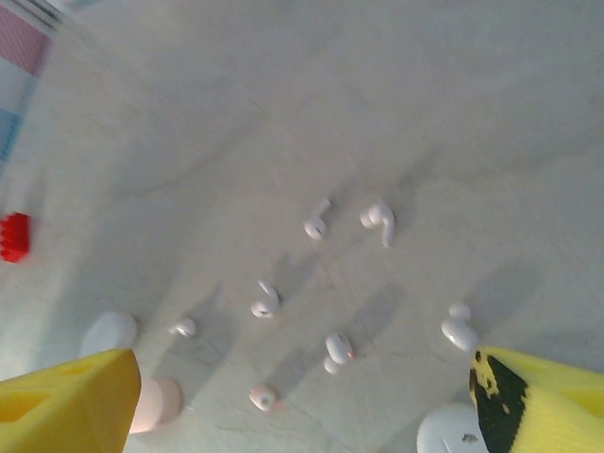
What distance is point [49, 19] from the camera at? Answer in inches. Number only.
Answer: 27.7
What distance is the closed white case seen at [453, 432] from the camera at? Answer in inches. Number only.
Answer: 7.9
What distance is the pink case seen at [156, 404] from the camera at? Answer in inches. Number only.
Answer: 11.8
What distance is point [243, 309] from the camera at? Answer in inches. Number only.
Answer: 12.3
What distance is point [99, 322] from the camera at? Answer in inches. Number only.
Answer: 14.1
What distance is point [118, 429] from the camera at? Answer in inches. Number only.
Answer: 3.3
